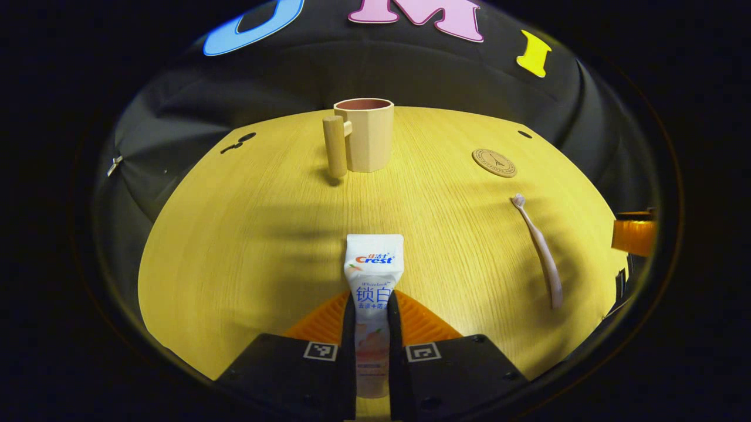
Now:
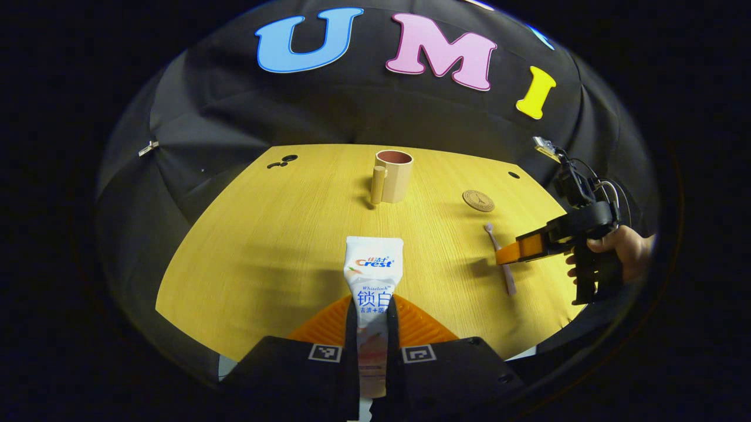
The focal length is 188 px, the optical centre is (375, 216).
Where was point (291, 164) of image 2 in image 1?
[247, 144]
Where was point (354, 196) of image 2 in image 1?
[313, 169]
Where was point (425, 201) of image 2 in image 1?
[420, 166]
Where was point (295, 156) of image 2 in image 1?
[254, 133]
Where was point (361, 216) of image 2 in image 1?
[324, 196]
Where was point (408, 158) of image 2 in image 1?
[385, 104]
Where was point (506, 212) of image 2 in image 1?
[531, 178]
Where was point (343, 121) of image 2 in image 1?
[306, 85]
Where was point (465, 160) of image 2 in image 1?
[465, 118]
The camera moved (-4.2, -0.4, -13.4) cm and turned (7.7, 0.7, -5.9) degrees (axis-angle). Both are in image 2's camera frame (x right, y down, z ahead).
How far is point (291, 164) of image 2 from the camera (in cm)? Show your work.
Same point in image 1: (247, 144)
Lens distortion: too large to triangulate
Estimated depth: about 50.2 cm
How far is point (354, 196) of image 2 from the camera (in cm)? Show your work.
Same point in image 1: (313, 169)
Lens distortion: too large to triangulate
Estimated depth: about 40.9 cm
